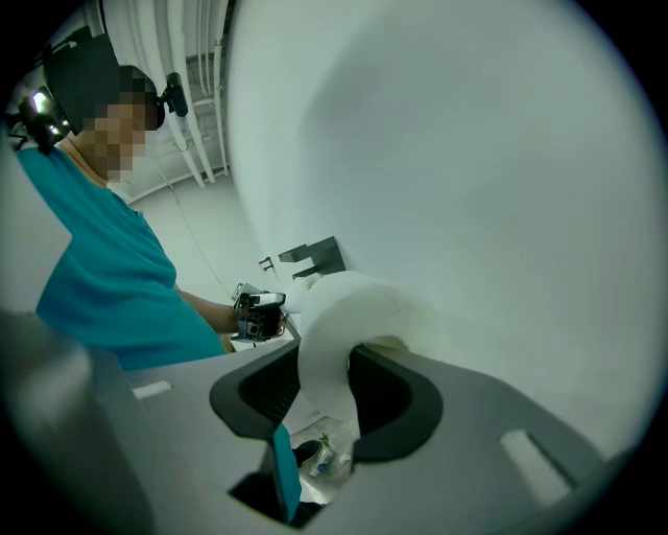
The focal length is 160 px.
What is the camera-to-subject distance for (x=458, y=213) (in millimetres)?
124

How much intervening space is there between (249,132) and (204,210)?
6.524 feet

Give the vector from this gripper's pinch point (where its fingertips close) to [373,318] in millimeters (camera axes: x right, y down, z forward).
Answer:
(30, -23, -20)

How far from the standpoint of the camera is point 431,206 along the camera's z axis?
14.4cm

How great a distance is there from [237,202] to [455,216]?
2602 millimetres

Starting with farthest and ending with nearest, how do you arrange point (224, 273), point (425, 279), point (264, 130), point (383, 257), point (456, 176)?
point (224, 273) → point (264, 130) → point (383, 257) → point (425, 279) → point (456, 176)

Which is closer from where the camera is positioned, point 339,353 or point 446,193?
point 339,353

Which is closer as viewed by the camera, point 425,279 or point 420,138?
point 420,138

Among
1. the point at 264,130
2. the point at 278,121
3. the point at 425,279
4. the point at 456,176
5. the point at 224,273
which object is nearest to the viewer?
the point at 456,176

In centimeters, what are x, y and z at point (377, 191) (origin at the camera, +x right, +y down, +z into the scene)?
(5.9, -9.8, 19.4)

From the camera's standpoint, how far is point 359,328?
8.6cm

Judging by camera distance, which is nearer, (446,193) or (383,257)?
(446,193)

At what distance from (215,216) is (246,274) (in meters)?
0.96

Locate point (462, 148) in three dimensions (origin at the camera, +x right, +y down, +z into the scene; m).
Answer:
(0.113, -0.101, 0.095)

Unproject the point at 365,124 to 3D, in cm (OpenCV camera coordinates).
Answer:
(4.1, -17.7, 15.8)

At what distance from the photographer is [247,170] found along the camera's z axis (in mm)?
836

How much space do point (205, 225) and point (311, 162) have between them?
2404 millimetres

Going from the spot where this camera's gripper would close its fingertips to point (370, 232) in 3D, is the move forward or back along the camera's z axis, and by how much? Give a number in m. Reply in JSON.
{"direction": "forward", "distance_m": 0.131}

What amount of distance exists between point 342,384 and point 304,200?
381 millimetres

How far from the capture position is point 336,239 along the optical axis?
1.065ft

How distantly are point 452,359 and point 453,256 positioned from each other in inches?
6.58

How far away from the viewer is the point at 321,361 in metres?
0.09

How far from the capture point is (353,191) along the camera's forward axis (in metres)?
0.23

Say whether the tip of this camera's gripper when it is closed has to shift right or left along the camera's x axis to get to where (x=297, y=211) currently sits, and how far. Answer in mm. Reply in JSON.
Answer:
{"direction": "left", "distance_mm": 93}

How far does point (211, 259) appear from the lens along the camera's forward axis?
1.91m

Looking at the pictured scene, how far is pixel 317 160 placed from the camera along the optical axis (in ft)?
0.87

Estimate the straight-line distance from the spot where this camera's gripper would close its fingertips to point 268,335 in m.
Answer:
0.32
